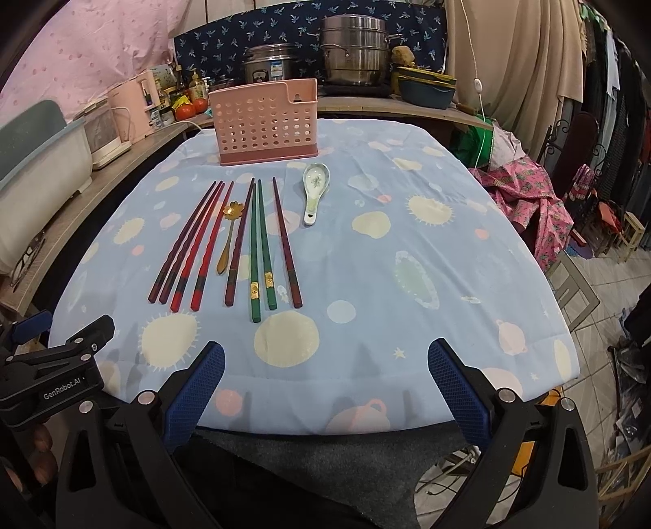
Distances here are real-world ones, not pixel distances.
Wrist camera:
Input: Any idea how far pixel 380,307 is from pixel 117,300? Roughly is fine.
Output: 0.29 meters.
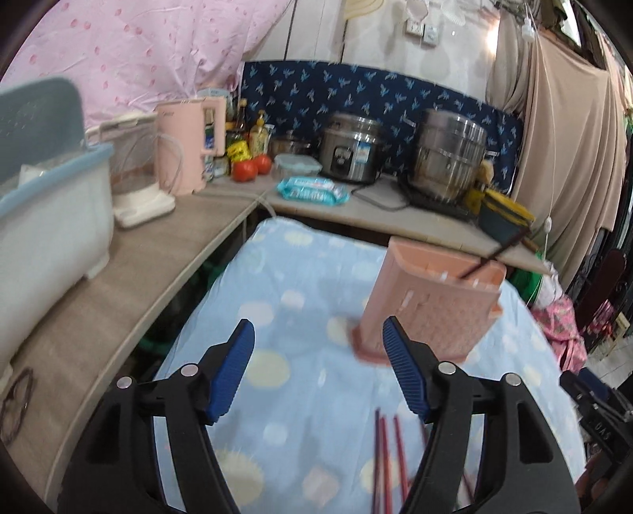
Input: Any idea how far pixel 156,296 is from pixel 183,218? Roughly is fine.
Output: 0.23 meters.
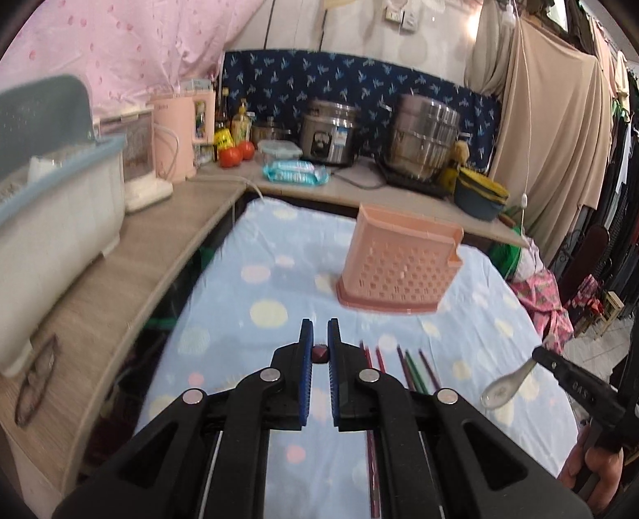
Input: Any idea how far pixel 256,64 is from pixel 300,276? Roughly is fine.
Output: 1.13 meters.
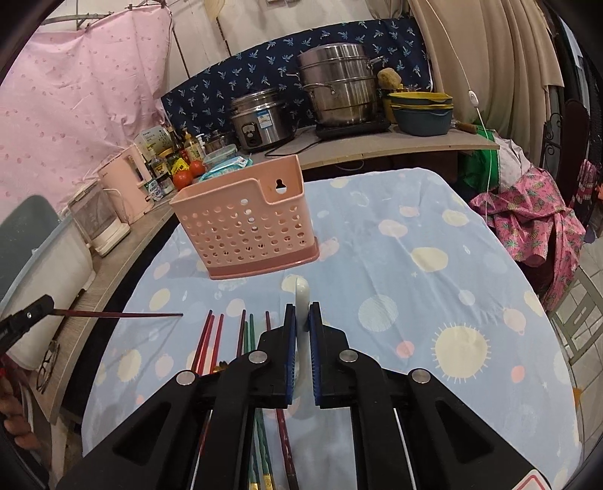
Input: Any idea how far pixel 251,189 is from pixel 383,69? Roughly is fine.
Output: 0.87 meters.
